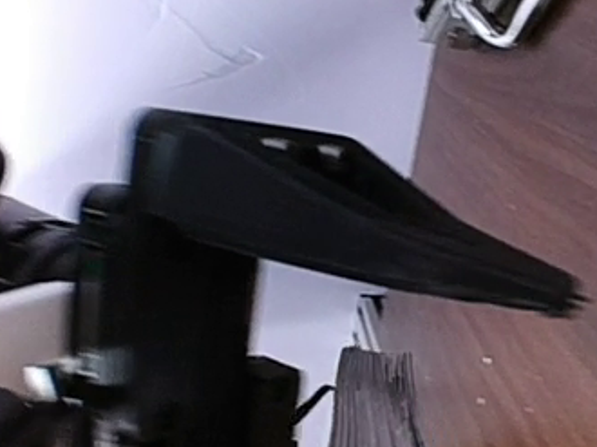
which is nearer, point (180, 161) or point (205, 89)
point (180, 161)
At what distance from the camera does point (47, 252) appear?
about 16.3 cm
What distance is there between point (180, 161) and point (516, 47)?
about 22.9 cm
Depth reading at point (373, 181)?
about 13.8 cm
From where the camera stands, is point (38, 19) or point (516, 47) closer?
point (516, 47)
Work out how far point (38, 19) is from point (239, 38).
about 17.5 cm
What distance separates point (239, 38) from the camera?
about 48.3 cm
